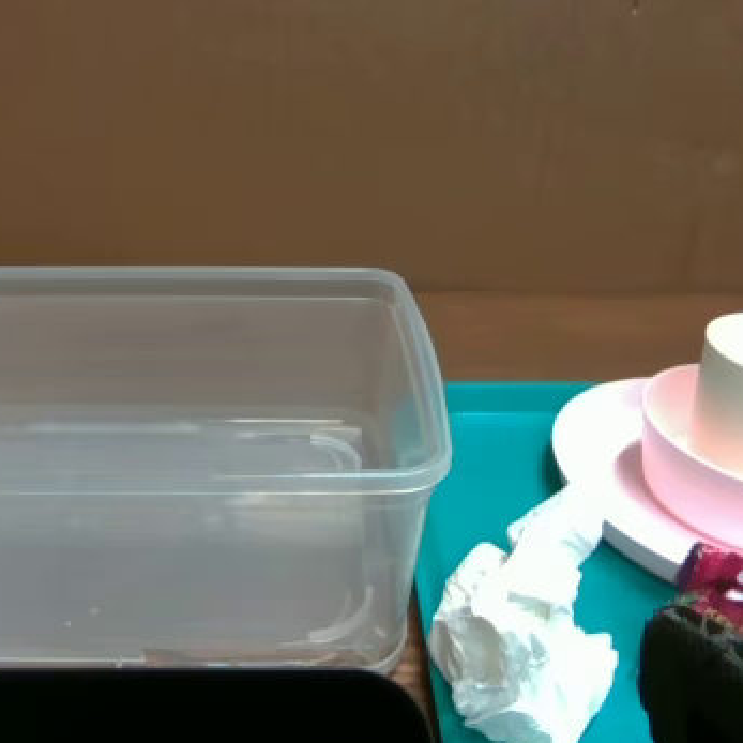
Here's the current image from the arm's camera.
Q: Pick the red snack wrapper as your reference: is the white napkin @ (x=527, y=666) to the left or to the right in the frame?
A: left
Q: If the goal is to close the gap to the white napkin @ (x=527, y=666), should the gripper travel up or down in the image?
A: down
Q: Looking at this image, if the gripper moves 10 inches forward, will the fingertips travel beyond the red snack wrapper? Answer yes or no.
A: yes
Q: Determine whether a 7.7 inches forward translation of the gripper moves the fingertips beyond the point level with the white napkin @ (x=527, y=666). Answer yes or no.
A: yes
